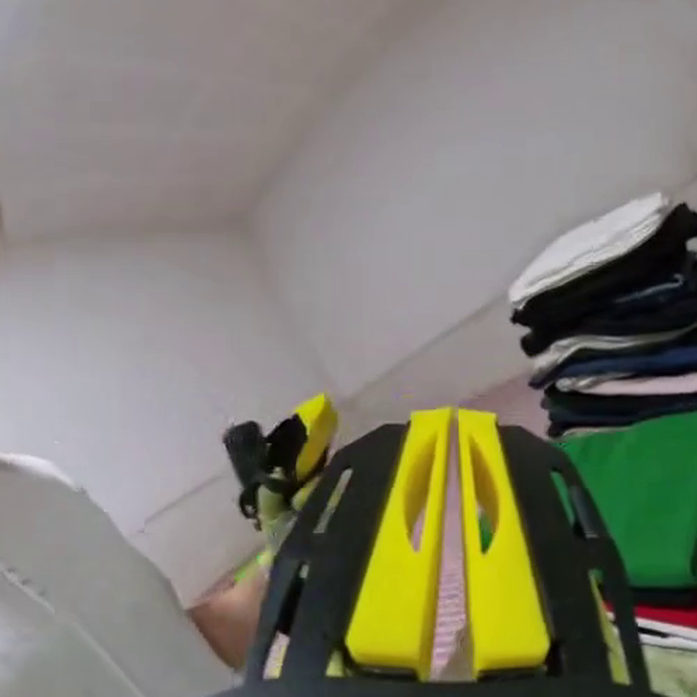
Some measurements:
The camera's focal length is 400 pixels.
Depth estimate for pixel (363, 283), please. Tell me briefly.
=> The range from the camera to pixel (363, 283) is 2.11m.
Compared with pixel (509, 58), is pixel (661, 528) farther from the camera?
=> No
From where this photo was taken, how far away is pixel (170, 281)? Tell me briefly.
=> The distance from the camera to pixel (170, 281) is 2.17m.
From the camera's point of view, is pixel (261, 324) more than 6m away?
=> No
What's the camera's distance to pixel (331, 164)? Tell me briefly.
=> The camera depth at pixel (331, 164) is 2.05m.
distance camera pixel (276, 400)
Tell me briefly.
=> The z-distance from the camera to pixel (276, 400) is 2.17m.
